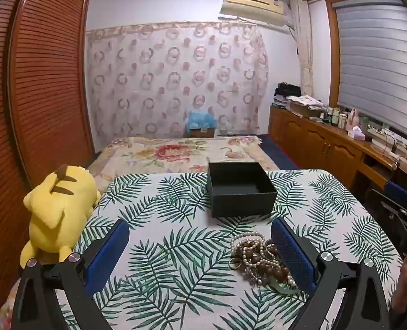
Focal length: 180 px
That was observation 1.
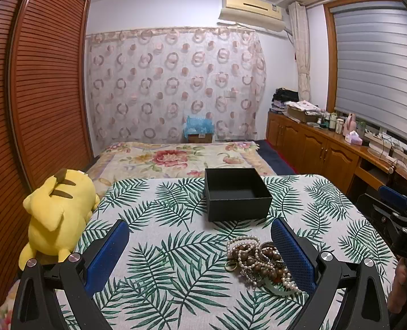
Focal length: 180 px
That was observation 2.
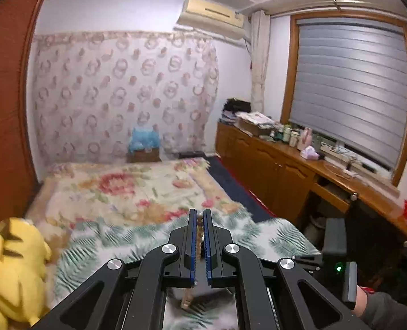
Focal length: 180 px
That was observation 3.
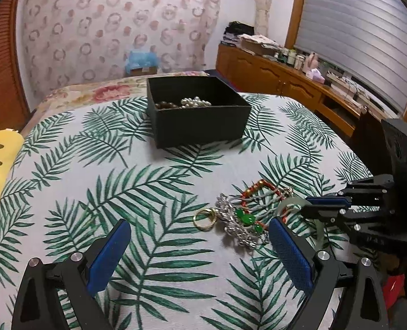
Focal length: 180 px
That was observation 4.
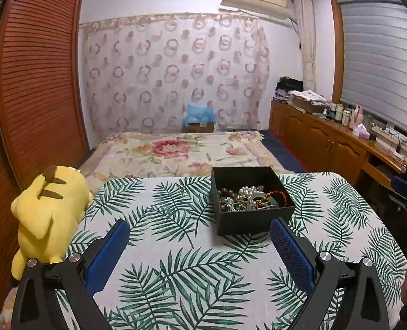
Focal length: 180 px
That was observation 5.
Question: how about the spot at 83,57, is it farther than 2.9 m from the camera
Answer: no

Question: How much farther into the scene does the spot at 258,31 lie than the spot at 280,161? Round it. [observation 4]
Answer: 1.35 m

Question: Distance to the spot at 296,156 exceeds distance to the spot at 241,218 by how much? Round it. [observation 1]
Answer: 1.48 m

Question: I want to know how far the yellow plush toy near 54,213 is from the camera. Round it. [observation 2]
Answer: 0.39 m

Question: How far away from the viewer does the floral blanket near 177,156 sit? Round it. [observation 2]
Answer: 1.33 m

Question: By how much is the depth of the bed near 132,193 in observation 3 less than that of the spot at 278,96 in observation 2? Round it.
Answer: 1.06 m

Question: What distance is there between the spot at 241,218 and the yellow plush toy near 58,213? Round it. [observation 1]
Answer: 0.53 m

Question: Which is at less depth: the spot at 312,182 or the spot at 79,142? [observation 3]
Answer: the spot at 312,182

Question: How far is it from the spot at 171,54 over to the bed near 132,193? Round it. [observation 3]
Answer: 1.66 m

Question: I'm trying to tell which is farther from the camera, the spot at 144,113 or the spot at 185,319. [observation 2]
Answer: the spot at 144,113

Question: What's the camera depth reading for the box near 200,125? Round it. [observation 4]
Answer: 0.22 m

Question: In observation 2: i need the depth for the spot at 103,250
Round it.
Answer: 0.07 m

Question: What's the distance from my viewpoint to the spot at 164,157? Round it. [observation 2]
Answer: 1.32 m

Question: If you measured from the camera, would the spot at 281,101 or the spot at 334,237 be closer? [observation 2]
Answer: the spot at 334,237

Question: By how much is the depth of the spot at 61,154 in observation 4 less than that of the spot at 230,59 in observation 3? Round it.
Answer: 1.87 m

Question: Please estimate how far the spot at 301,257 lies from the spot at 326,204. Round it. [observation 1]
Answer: 0.39 m

